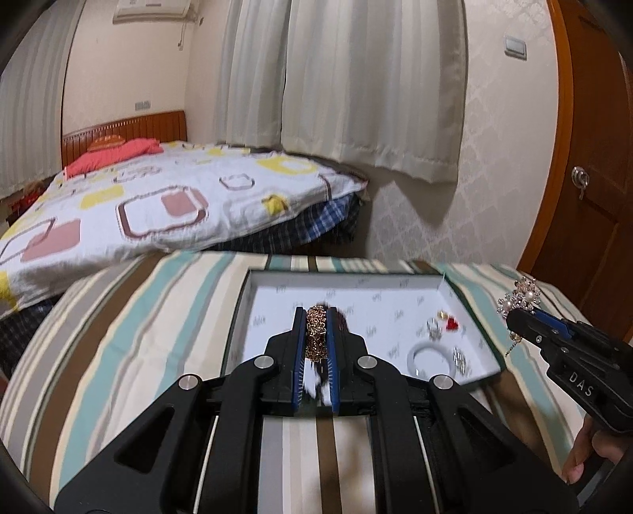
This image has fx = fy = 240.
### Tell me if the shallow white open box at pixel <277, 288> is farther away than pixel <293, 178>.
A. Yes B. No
B. No

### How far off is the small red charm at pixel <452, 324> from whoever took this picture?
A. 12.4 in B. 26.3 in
A. 12.4 in

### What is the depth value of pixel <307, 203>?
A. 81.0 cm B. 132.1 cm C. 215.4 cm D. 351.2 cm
A. 81.0 cm

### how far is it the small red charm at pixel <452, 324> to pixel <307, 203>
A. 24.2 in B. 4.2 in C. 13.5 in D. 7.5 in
A. 24.2 in

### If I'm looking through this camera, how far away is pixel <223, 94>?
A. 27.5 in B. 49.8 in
B. 49.8 in

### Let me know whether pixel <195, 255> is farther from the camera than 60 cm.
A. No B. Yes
A. No

